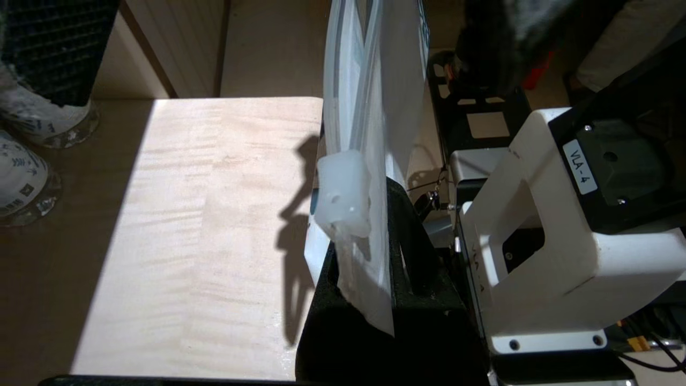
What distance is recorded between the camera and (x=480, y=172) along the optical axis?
49.6 centimetres

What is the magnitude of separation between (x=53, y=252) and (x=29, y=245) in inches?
0.93

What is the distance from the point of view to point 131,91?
1.220ft

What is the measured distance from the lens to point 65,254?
296 mm

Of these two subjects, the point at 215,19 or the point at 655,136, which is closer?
the point at 655,136

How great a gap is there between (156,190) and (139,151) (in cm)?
5.3

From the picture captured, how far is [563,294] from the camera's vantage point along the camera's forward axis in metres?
0.254

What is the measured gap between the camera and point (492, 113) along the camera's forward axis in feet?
1.831

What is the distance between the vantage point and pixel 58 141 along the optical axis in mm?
336

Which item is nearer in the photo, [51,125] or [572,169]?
[572,169]

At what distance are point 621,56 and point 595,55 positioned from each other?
0.263 ft

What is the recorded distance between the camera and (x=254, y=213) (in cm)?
31.6

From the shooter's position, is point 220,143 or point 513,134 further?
point 513,134

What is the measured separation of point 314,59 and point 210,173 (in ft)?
4.424

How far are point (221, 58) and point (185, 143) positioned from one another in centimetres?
131.8

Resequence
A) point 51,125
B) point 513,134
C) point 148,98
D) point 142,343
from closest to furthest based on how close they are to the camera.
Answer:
point 142,343 → point 51,125 → point 148,98 → point 513,134

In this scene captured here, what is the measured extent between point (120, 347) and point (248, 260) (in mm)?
112

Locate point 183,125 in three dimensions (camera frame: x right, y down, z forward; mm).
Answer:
(-170, -76, 364)

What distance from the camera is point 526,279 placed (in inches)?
12.05

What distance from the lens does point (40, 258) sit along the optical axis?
294 mm

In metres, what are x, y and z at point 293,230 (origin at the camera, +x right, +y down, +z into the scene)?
(-0.046, 0.029, 0.309)

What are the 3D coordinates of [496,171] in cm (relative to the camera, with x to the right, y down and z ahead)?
(15.4, -2.7, 35.4)

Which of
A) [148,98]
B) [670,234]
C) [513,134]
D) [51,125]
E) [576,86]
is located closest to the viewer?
[670,234]
